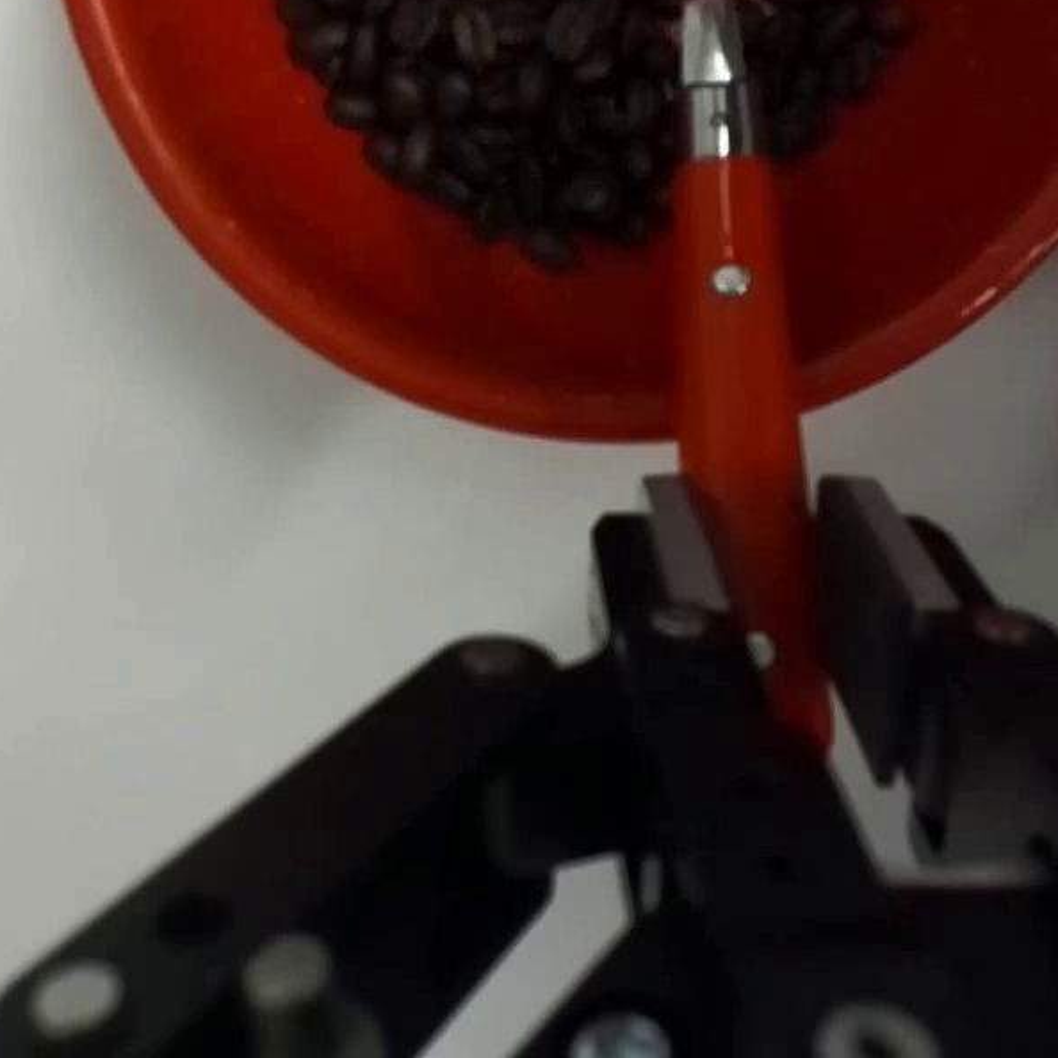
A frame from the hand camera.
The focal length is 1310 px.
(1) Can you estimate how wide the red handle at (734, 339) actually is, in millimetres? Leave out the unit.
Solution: 16
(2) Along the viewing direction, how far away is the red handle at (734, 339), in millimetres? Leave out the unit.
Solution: 172
